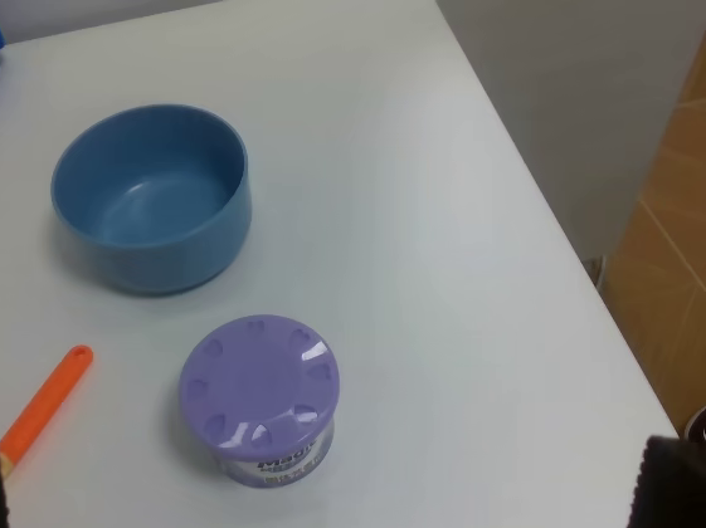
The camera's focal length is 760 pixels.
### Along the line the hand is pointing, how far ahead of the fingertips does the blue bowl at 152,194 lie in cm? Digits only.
39.0

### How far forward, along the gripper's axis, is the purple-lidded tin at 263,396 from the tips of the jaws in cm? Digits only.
21.2

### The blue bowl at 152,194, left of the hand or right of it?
left

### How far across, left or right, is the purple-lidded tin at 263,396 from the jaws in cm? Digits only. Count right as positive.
-1.6

